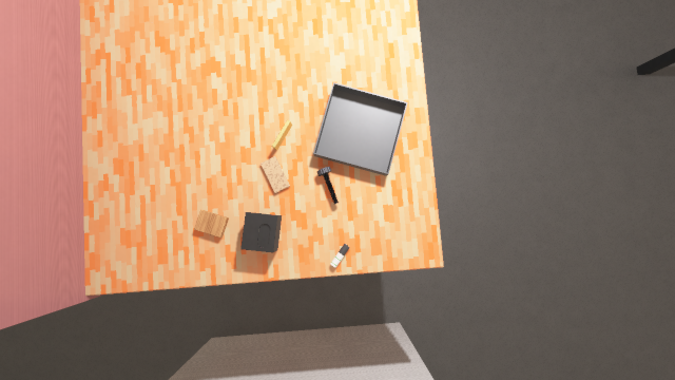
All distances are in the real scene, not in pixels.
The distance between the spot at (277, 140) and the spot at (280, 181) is 0.08 m.
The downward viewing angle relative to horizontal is 85 deg.
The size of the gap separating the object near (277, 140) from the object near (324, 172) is 0.10 m.
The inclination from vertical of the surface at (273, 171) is 89 deg.
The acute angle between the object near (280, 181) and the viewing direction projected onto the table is 29 deg.
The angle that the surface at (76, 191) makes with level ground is 90 deg.
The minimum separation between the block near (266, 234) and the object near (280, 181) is 0.04 m.
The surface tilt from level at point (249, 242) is 0 deg.
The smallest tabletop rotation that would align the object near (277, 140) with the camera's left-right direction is 60 deg.
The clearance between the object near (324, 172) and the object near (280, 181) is 0.06 m.
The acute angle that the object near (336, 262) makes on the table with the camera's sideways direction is 55 deg.
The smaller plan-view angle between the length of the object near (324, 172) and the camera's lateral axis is 69 deg.
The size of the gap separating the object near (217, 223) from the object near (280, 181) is 0.11 m.
